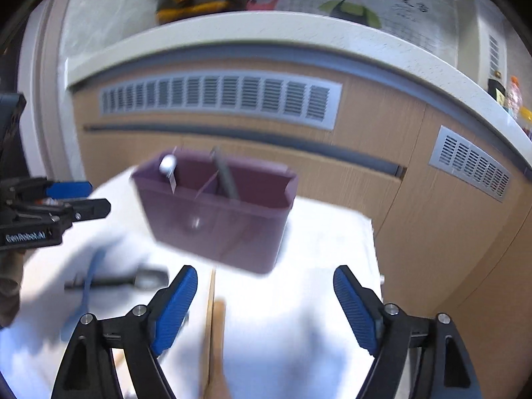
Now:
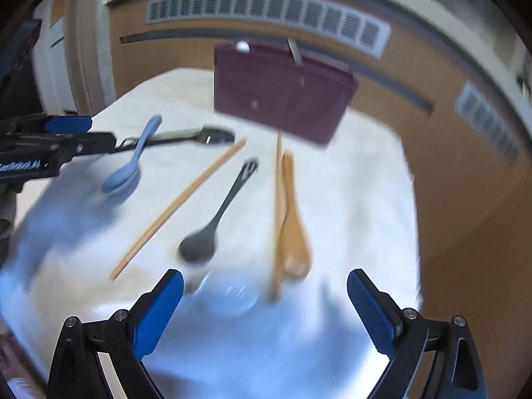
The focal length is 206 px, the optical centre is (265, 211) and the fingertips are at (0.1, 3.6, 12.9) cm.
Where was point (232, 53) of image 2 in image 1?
[153, 179]
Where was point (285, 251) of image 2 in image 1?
out of view
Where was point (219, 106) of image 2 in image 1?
[156, 236]
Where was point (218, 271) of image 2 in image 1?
out of view
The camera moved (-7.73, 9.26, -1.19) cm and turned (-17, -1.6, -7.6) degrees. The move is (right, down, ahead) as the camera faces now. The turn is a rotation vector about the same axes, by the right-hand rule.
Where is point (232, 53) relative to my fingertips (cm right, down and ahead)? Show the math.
In image 1: (153, 179)
Lens distortion: too large to triangulate
Depth by eye ≈ 19.2 cm
Right of the camera ≈ -4.0 cm
Down from the camera ≈ -19.2 cm
From the fingertips = (right, down, depth) − fingertips = (-4.0, -19.2, 19.2) − (0.1, 3.6, 12.9) = (-4.1, -22.8, 6.3) cm
Between the fingers? no
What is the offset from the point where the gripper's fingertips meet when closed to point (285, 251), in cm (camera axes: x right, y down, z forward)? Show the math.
In image 1: out of view, so can't triangulate
Depth by eye ≈ 16.2 cm
Right of the camera = (x − centre x) × depth / focal length = (285 − 265) × 16.2 / 206 = 1.6 cm
Down from the camera = (y − centre y) × depth / focal length = (251 − 211) × 16.2 / 206 = 3.1 cm
From the fingertips = (right, down, depth) − fingertips = (1.6, 3.1, 16.2) − (0.1, 3.6, 12.9) = (1.5, -0.5, 3.3) cm
Between the fingers? no
